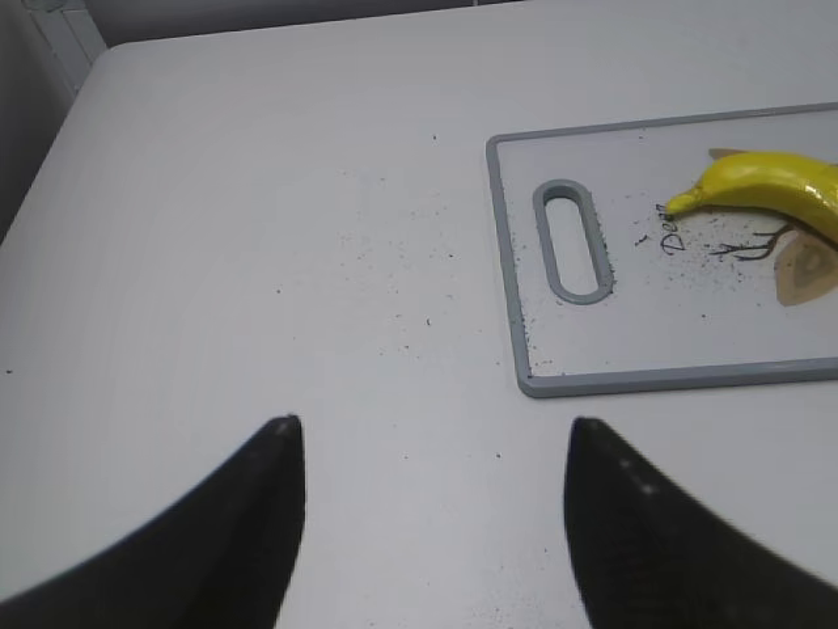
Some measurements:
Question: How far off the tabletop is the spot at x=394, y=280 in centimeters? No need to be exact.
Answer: 0 centimetres

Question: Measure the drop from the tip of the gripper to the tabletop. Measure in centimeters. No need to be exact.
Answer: 22 centimetres

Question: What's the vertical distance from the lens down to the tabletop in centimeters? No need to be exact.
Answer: 33 centimetres

